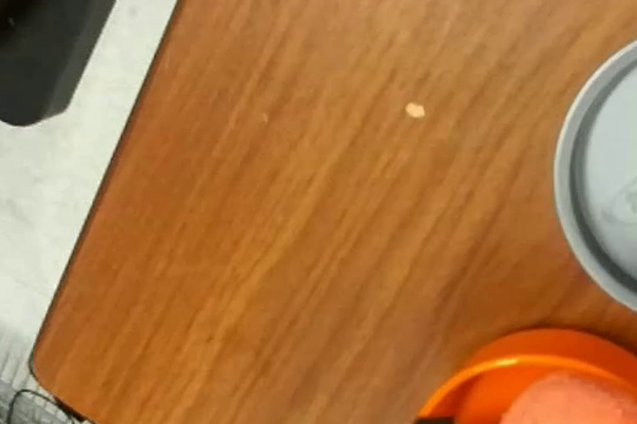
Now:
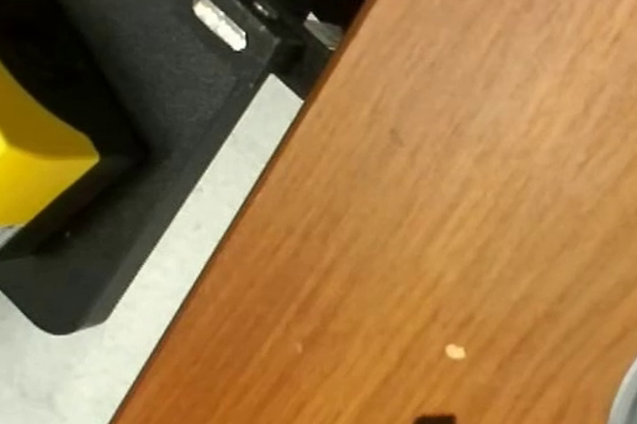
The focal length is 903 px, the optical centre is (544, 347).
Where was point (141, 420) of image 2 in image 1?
[123, 200]
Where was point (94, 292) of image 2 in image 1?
[51, 78]
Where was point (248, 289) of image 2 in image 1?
[207, 61]
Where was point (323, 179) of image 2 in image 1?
out of view
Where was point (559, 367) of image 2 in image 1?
[516, 118]
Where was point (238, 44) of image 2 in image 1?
out of view
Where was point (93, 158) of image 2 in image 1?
out of view
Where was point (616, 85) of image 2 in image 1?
out of view
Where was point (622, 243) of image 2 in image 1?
out of view
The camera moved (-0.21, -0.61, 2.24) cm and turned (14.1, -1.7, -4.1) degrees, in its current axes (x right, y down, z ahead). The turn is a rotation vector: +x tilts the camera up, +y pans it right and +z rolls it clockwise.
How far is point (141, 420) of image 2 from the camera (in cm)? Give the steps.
Same point in image 1: (123, 200)
Lens distortion: small
Corrected for the turn = (123, 200) rotated by (-14.1, 1.7, 4.1) degrees = (164, 396)
Disparity in y = 396 - 420 = -24 px
Pixels from centre = 396 - 347 = 49 px
Depth = (focal length × move down - pixels from centre × move ahead) / disparity = (903 × (-0.61) - 49 × 2.24) / (-24) = (-550.83 - 109.76) / (-24) = -660.59 / (-24) = 27.5 cm
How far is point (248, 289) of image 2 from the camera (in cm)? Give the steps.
Same point in image 1: (207, 61)
Lens distortion: small
Corrected for the turn = (207, 61) rotated by (-14.1, 1.7, 4.1) degrees = (265, 273)
Disparity in x = 265 - 248 = 17 px
Pixels from centre = 265 - 544 = -279 px
Depth = (focal length × move right - pixels from centre × move ahead) / disparity = (903 × (-0.21) - (-279) × 2.24) / 17 = (-189.63 - (-624.96)) / 17 = 435.33 / 17 = 25.6 cm
